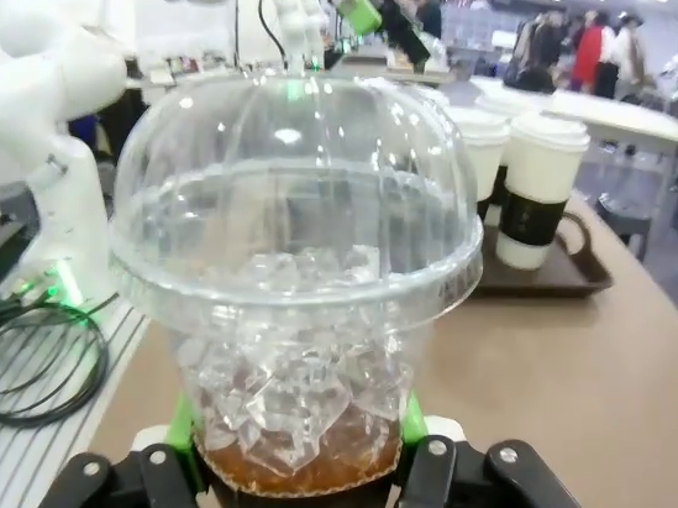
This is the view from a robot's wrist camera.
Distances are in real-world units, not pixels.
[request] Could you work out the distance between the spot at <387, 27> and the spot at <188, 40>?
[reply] ~197.9 cm
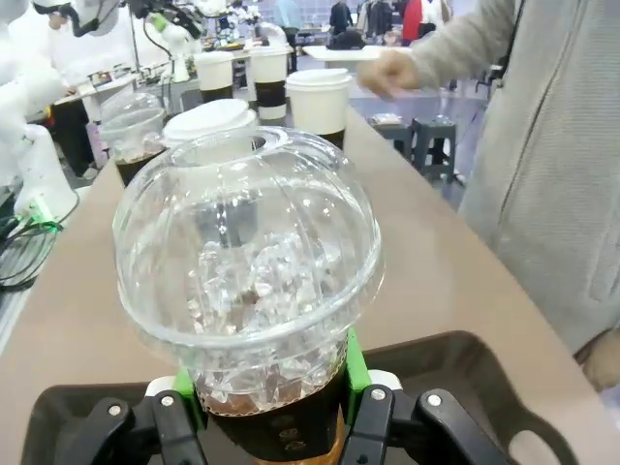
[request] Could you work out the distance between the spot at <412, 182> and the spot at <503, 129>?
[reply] ~16.7 cm
